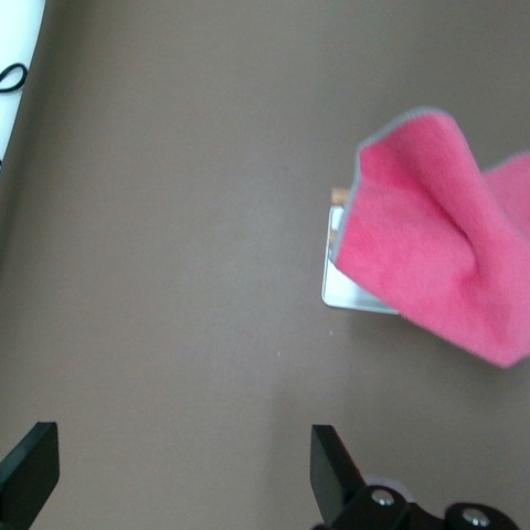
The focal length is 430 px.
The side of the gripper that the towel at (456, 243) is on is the right.
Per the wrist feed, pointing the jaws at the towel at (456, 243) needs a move up.
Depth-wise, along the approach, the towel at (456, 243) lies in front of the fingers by 12.1 centimetres.
